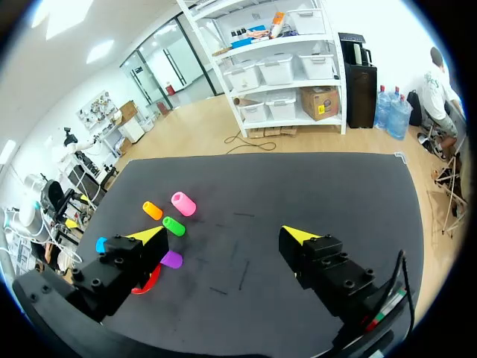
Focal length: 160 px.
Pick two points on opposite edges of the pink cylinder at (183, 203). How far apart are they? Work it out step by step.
Real size ≈ 6.4 cm
Edges: (174, 194), (193, 213)
Size in pixels = √((193 - 174)² + (213 - 194)²) = 27 px
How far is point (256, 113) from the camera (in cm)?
146.8
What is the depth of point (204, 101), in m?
3.352
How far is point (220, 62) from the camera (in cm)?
124.3
